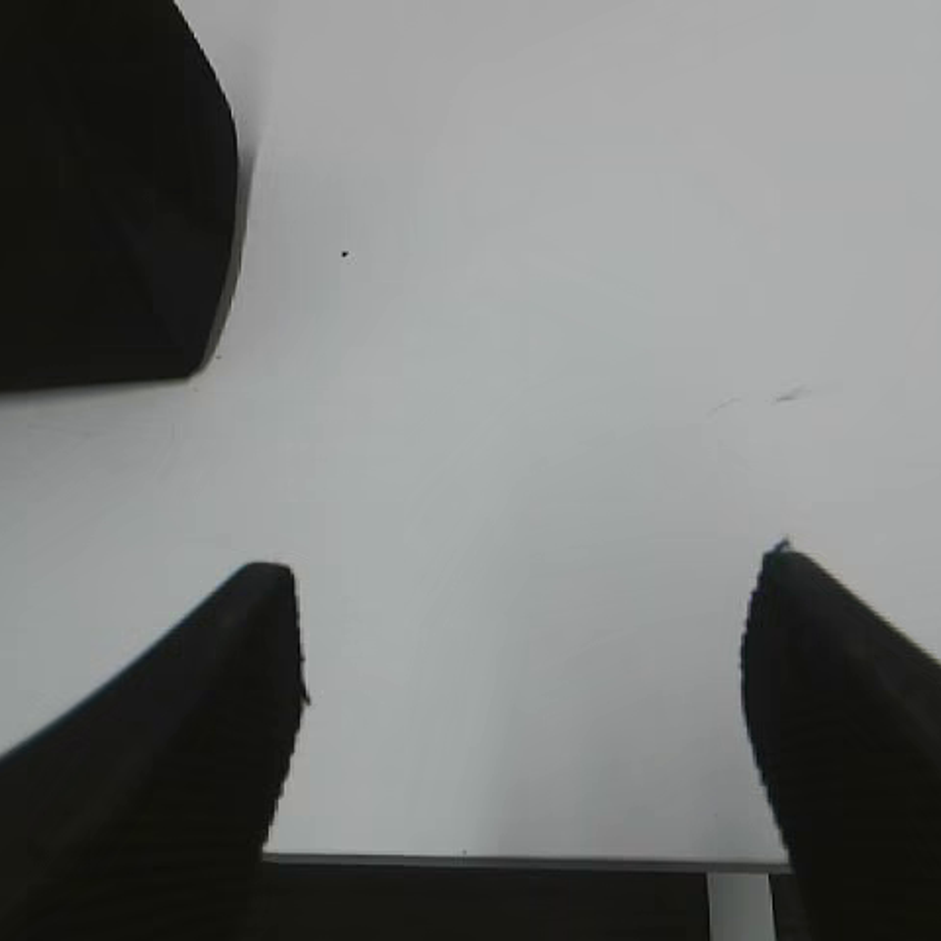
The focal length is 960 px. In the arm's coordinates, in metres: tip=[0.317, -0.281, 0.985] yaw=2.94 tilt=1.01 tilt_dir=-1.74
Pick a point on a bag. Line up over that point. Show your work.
Bag: at (59, 195)
Spot straight below the gripper: (548, 890)
Offset right in the picture ≈ -0.164 m
Offset up in the picture ≈ 0.212 m
Picture right, in the arm's axes = (cos(yaw), sin(yaw)) = (cos(2.94), sin(2.94)) = (-0.980, 0.200)
Picture up, in the arm's axes = (-sin(yaw), cos(yaw)) = (-0.200, -0.980)
Move = offset right × picture right + offset up × picture up = -0.164 × (-0.980, 0.200) + 0.212 × (-0.200, -0.980) = (0.118, -0.241) m
Goal = tip + move = (0.317, -0.281) + (0.118, -0.241) = (0.435, -0.522) m
Length of the move = √(0.118² + (-0.241)²) = 0.268 m
Already lined up (within 0.02 m)? 0.268 ≥ 0.02, so no
